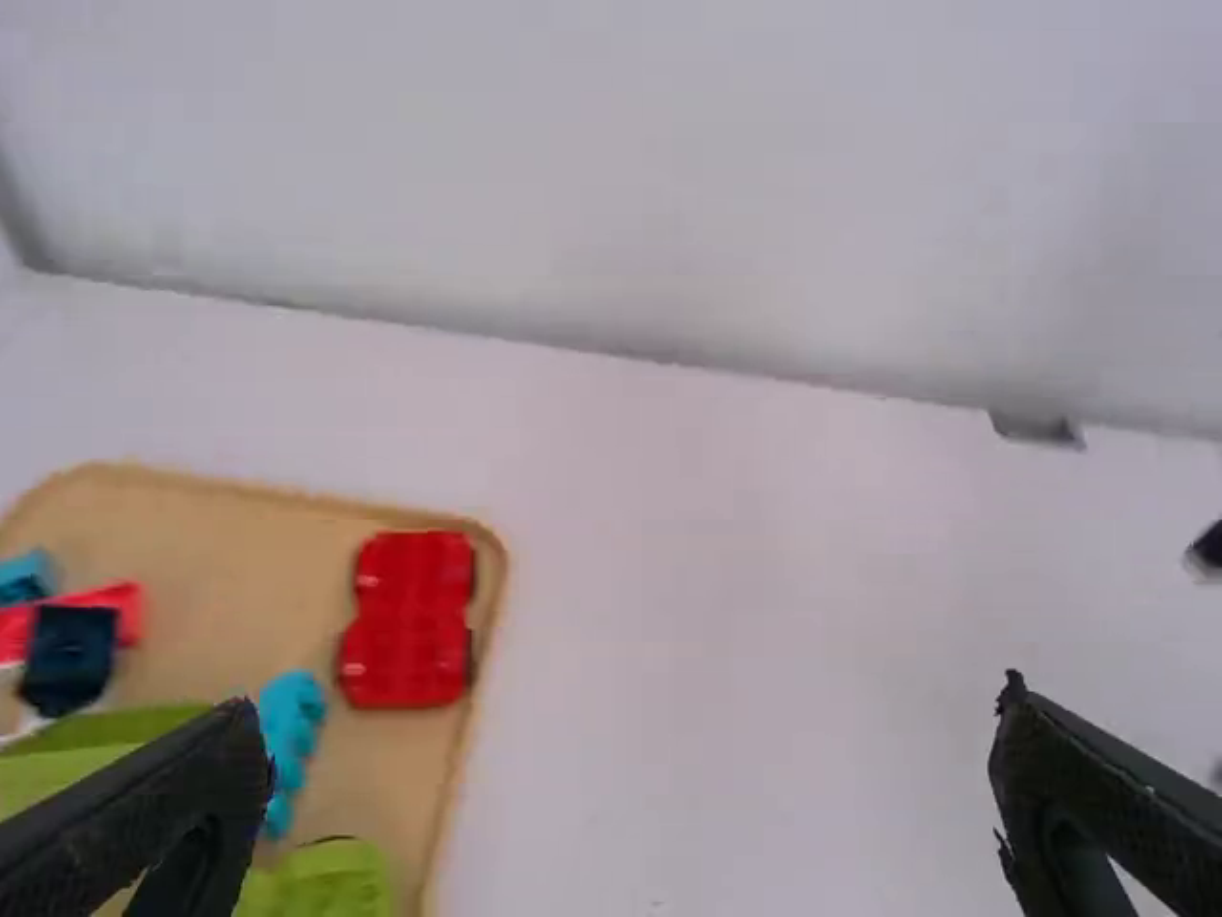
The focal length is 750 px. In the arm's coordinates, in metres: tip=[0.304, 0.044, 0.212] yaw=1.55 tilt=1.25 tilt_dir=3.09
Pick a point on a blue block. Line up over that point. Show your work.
Blue block: at (291, 698)
Going straight down, the gripper lands: below the image
Gap right in the image: about -0.125 m
Gap up in the image: about 0.111 m
Image right, in the arm's axes = (cos(yaw), sin(yaw)) = (cos(1.55), sin(1.55)) = (0.021, 1.000)
Image up, in the arm's axes = (-sin(yaw), cos(yaw)) = (-1.000, 0.021)
Move = gap right * image right + gap up * image up = -0.125 * (0.021, 1.000) + 0.111 * (-1.000, 0.021) = (-0.114, -0.123) m
New position = tip + move = (0.304, 0.044) + (-0.114, -0.123) = (0.190, -0.079) m
Distance to move = sqrt((-0.114)^2 + (-0.123)^2) = 0.168 m
Lined up before moving (within 0.02 m)? 0.168 >= 0.02, so no
